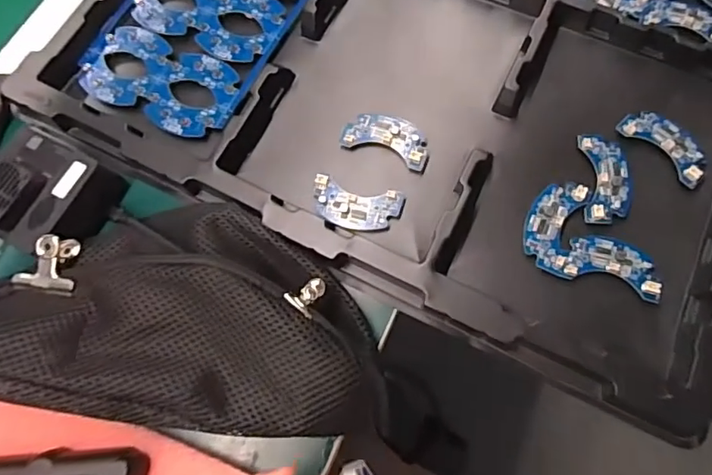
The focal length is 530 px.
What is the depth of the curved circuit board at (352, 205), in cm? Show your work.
Edge pixels: (313, 194), (402, 214)
Real span: about 6.4 cm
Apparent span = sqrt((402 - 313)^2 + (214 - 194)^2) = 91 px
Distance = focal length * real span / apparent span = 530 * 6.4 / 91 = 37.3 cm
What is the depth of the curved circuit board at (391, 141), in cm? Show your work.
Edge pixels: (344, 128), (429, 157)
Real span: about 6.6 cm
Apparent span = sqrt((429 - 344)^2 + (157 - 128)^2) = 90 px
Distance = focal length * real span / apparent span = 530 * 6.6 / 90 = 38.9 cm
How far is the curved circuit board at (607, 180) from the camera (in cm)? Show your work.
Edge pixels: (599, 135), (607, 225)
Real span: about 6.3 cm
Apparent span = sqrt((607 - 599)^2 + (225 - 135)^2) = 90 px
Distance = focal length * real span / apparent span = 530 * 6.3 / 90 = 37.1 cm
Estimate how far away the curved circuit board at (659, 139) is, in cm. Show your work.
Edge pixels: (624, 117), (703, 179)
Real span: about 7.2 cm
Apparent span = sqrt((703 - 624)^2 + (179 - 117)^2) = 100 px
Distance = focal length * real span / apparent span = 530 * 7.2 / 100 = 38.2 cm
